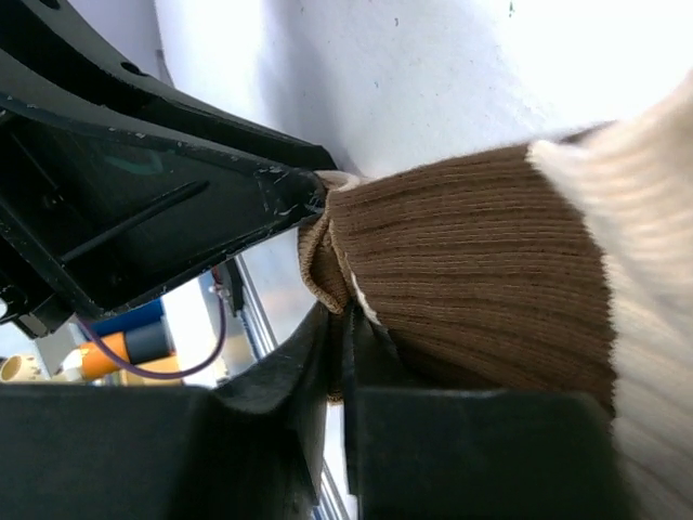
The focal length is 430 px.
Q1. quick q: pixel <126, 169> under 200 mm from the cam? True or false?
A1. True.

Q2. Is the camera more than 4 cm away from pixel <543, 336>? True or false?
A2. True.

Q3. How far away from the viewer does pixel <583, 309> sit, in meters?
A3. 0.070 m.

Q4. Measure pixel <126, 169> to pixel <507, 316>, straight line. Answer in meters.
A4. 0.110 m.

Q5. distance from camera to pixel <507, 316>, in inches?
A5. 3.3 in.

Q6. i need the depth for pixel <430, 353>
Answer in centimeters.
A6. 10.4 cm.

